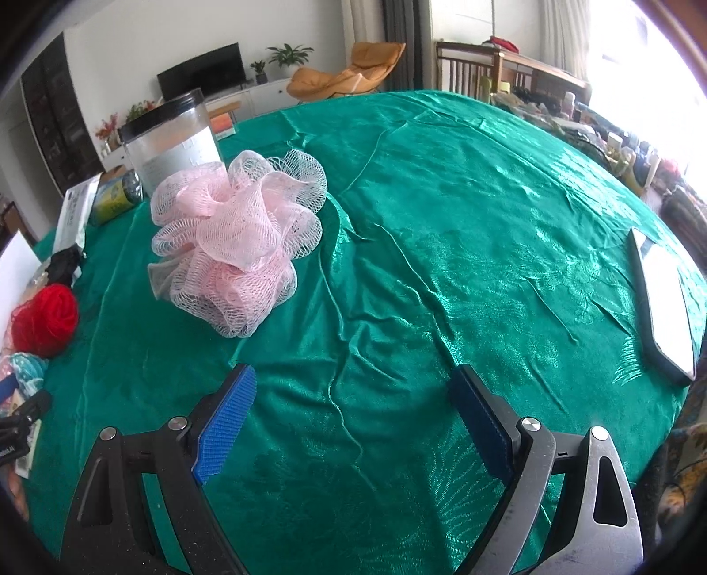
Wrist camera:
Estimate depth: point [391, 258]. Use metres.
0.162

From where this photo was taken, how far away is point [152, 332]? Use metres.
0.145

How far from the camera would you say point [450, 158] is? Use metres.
0.251

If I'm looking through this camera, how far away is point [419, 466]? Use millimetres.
91

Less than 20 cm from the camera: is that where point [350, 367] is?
Yes.

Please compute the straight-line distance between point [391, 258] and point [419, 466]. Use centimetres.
11.5

